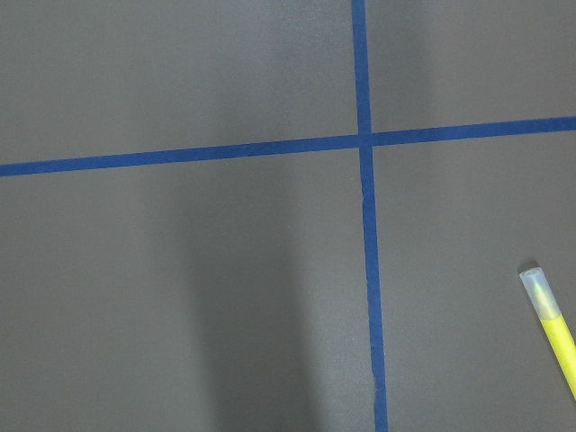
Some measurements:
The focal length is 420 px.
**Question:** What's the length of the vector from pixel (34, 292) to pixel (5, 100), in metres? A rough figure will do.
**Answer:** 0.16 m.

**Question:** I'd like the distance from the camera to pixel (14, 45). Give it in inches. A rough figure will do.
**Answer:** 14 in.

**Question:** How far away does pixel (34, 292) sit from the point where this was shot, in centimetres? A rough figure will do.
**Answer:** 36 cm.

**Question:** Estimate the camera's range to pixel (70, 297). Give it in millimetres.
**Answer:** 352 mm.

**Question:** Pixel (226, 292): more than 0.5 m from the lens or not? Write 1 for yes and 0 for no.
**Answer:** 0

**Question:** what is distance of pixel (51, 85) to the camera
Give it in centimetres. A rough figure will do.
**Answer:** 34 cm.

